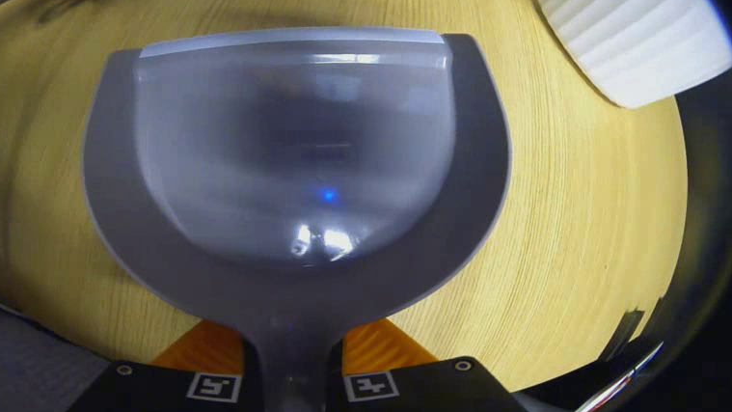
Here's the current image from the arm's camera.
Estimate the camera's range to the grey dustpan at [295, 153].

about 13.8 cm

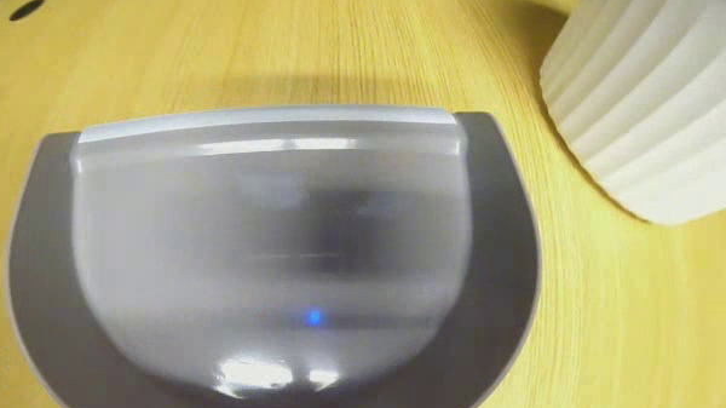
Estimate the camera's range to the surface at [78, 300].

about 11.7 cm

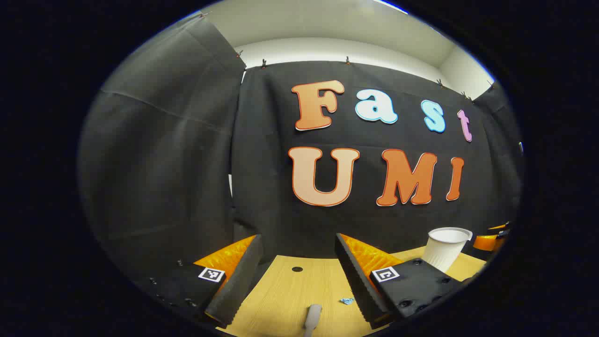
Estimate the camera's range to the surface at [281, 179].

about 76.0 cm

